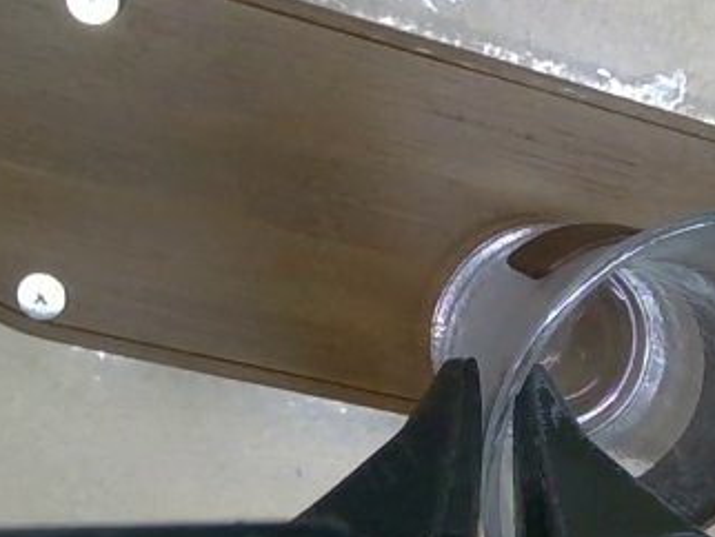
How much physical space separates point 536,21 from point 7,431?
195 mm

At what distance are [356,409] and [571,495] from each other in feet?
0.620

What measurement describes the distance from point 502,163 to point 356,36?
0.050 metres

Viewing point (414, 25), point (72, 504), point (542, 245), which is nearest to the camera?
point (542, 245)

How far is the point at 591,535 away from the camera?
0.242 ft

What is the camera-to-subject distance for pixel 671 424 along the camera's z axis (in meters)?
0.212

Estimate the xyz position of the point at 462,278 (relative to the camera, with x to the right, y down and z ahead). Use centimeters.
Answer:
(2.9, 0.3, 23.8)

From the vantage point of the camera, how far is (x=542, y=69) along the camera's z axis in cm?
25.6

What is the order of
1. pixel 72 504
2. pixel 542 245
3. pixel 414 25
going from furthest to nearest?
pixel 72 504 > pixel 414 25 > pixel 542 245

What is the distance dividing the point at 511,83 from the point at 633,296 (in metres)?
0.066

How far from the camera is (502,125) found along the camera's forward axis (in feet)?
0.762

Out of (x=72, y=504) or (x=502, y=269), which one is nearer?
(x=502, y=269)

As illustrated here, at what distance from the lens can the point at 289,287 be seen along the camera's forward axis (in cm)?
24.0

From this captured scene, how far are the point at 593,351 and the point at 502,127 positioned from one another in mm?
66

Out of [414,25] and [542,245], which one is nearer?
[542,245]

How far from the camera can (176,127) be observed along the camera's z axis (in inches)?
9.13

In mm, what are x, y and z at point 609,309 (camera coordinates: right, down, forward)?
(68, 11, 231)

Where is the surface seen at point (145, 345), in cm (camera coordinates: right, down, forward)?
(-5.5, 2.0, 24.3)

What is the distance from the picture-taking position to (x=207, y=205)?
23.6 cm

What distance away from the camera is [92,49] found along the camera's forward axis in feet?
0.749

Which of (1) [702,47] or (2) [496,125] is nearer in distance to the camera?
(2) [496,125]

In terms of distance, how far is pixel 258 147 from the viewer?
0.233 meters
